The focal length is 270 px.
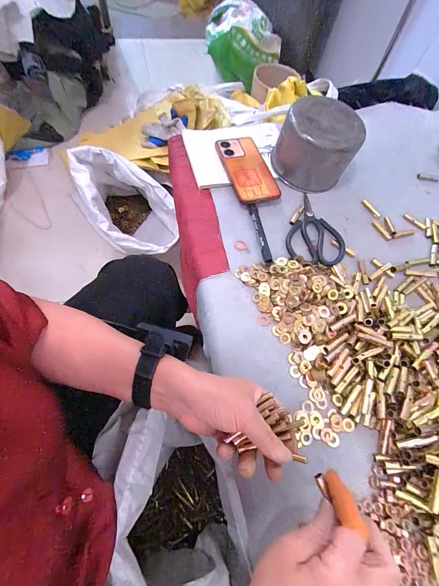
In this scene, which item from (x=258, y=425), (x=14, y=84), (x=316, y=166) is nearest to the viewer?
(x=258, y=425)

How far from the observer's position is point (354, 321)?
1.239 ft

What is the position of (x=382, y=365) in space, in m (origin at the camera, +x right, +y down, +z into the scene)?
(0.214, 0.095, 0.352)

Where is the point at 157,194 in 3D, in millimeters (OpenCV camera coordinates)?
(-160, -253, 686)

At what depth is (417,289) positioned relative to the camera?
1.393 feet

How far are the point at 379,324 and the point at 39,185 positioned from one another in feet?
3.29

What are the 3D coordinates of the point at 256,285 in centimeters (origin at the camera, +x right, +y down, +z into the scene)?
(5.6, -1.1, 40.8)

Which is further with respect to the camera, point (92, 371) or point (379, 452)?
point (379, 452)

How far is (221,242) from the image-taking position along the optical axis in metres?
0.43

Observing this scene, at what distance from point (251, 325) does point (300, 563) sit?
0.793 feet

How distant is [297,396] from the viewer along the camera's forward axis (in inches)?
13.97

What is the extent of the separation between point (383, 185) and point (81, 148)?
0.66m

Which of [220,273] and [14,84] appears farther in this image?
[14,84]

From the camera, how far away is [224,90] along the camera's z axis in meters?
1.03

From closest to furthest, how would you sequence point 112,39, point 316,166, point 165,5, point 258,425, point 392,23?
1. point 258,425
2. point 316,166
3. point 392,23
4. point 112,39
5. point 165,5

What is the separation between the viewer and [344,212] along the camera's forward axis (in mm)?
474

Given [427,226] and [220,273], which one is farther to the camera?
[427,226]

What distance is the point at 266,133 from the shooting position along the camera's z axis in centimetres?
53.0

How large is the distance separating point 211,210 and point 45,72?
834 millimetres

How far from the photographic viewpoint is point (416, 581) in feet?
0.94

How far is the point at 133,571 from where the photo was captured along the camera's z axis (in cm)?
29.7

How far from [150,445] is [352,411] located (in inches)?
10.61

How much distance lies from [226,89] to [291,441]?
120.2 cm
